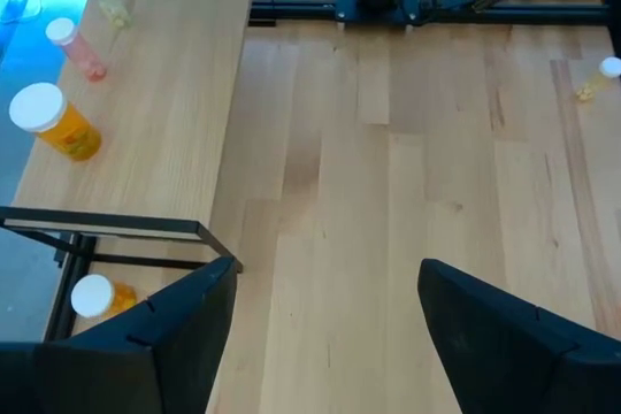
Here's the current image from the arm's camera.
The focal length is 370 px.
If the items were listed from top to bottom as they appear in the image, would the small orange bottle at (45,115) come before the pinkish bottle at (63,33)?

no

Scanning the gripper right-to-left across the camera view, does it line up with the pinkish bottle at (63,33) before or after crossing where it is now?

after

